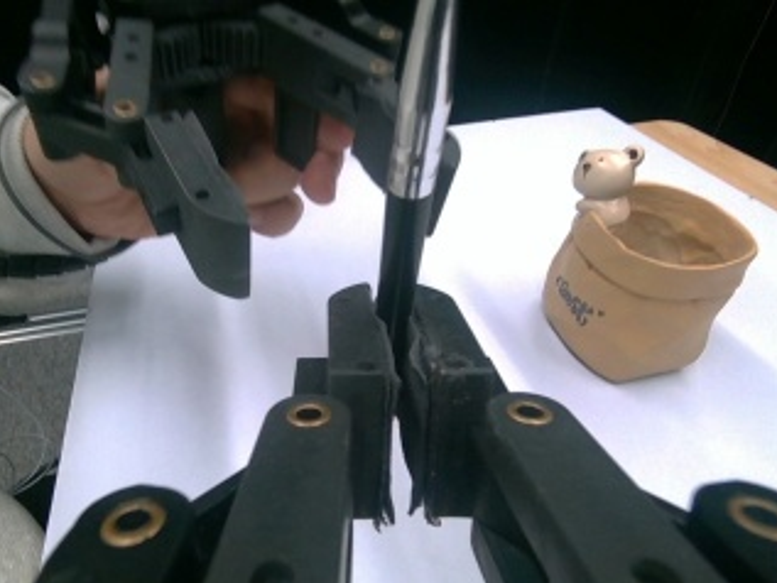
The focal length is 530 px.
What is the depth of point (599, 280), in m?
0.25
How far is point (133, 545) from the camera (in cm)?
5.3
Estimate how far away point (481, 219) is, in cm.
39.7
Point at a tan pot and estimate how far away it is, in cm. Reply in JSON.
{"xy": [645, 275], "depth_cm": 23.1}
